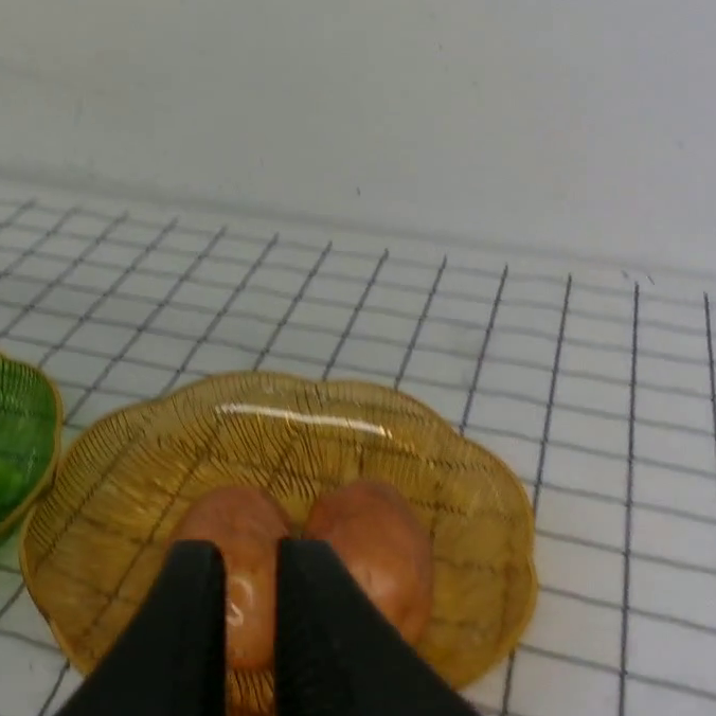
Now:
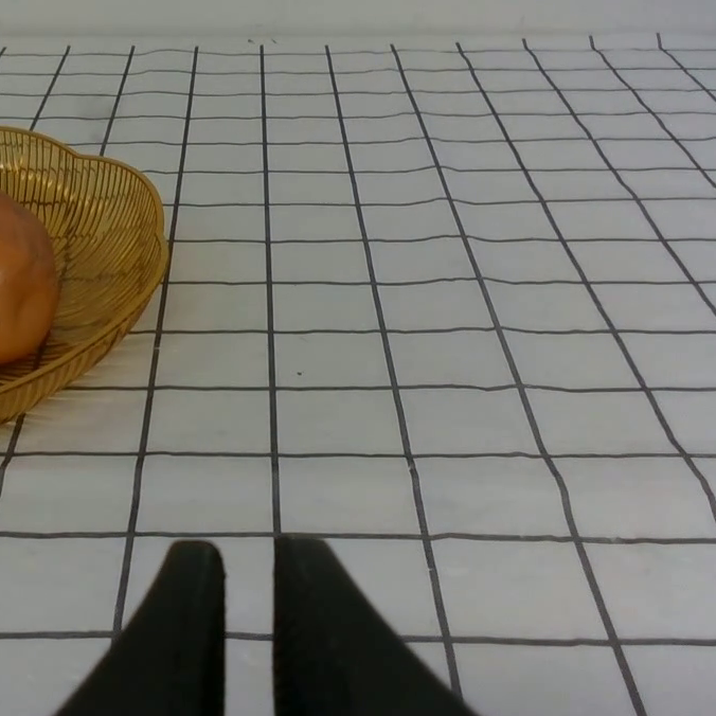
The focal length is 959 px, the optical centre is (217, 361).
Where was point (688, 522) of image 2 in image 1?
out of view
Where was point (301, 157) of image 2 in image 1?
[668, 444]
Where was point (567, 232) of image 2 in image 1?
out of view
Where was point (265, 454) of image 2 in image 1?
out of view
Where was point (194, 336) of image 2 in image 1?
[546, 659]
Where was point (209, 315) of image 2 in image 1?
[561, 634]
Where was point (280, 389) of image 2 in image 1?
out of view
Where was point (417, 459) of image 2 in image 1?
out of view
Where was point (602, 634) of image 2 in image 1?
out of view
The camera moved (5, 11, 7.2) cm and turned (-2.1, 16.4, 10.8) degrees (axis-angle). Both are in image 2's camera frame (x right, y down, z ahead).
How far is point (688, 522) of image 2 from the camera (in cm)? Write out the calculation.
In image 1: out of view, so can't triangulate
Depth by eye ≈ 31.5 cm
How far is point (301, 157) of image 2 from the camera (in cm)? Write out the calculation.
In image 1: (668, 444)
Lens distortion: small
With the camera's turn undone = (668, 444) rotated by (2.1, -16.4, -10.8) degrees = (370, 349)
Parallax in y = 349 − 157 = 192 px
Pixels from centre = 349 − 361 = -12 px
Depth = (focal length × move down − pixels from centre × move ahead) / parallax = (959 × 11 − (-12) × 7.2) / 192 = (10549 − (-86.4)) / 192 = 10635.4 / 192 = 55.4 cm
